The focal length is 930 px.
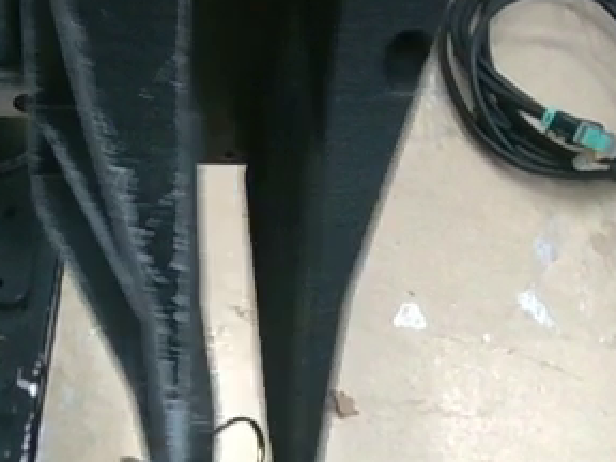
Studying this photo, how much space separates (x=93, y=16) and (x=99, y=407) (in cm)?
33.7

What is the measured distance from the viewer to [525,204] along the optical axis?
535 millimetres

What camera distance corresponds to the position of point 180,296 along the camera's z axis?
0.14 metres

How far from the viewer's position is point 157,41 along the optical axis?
12.7 centimetres

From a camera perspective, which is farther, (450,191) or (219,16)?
(450,191)

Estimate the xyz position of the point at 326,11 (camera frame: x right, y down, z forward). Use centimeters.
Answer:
(0.2, -3.2, 13.9)

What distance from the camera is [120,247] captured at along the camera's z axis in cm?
14.1

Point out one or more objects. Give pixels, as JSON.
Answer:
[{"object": "key", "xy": [262, 452]}]

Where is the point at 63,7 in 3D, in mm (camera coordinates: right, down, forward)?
(-32, -29, 123)

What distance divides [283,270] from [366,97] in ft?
0.10

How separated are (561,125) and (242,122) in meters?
0.37

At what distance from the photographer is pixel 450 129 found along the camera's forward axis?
0.55 meters

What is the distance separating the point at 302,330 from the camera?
0.486 ft

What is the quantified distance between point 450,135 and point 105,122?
43.5cm

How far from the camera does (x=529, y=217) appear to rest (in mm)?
532

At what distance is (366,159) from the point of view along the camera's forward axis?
0.476 feet
